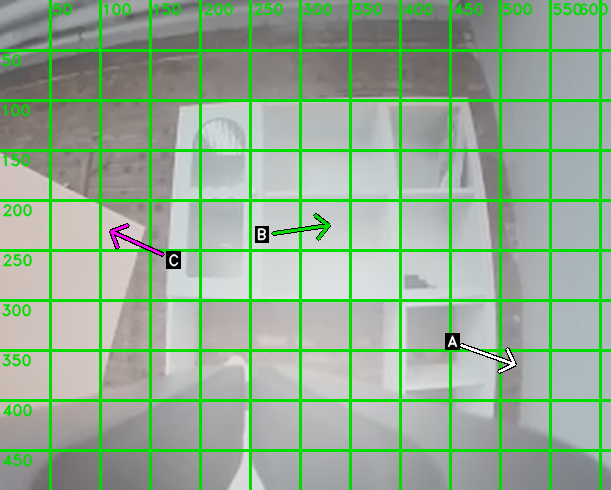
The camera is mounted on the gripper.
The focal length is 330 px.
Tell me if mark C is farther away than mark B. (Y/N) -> N
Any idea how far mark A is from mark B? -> 0.96 meters
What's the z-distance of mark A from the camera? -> 1.28 meters
